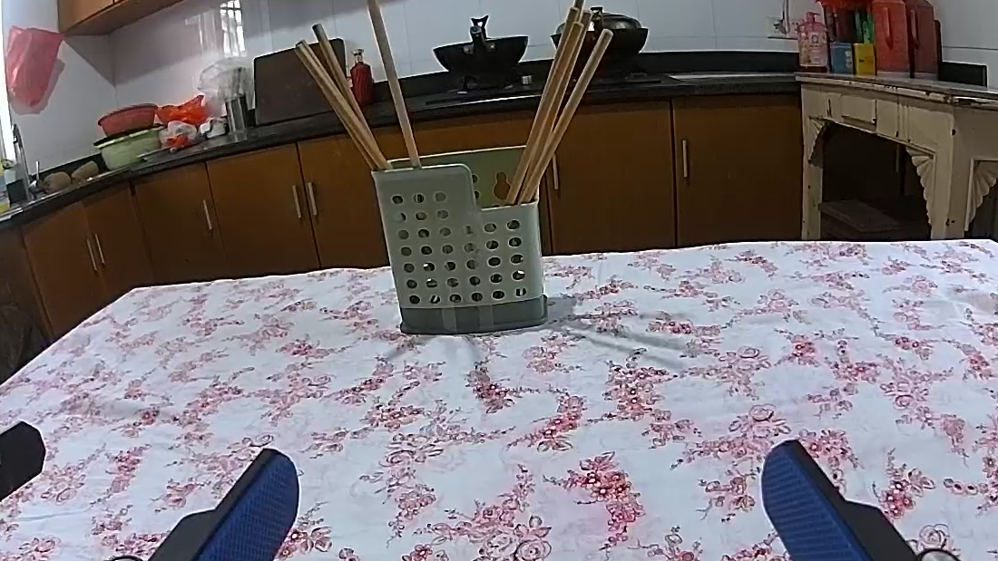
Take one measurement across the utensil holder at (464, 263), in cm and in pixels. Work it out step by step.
Actual size ≈ 12.8 cm
Edge pixels: (388, 253), (538, 232)
Size in pixels = √((538 − 388)² + (253 − 232)²) = 151 px
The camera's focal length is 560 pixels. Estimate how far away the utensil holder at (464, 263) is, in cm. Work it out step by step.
Distance from the camera = focal length × actual size ÷ size in pixels = 560 × 12.8 ÷ 151 = 47.5 cm
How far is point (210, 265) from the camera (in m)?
1.805
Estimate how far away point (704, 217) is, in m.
1.661
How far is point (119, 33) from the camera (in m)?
2.024
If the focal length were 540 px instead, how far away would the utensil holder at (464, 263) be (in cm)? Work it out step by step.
Distance from the camera = focal length × actual size ÷ size in pixels = 540 × 12.8 ÷ 151 = 45.8 cm
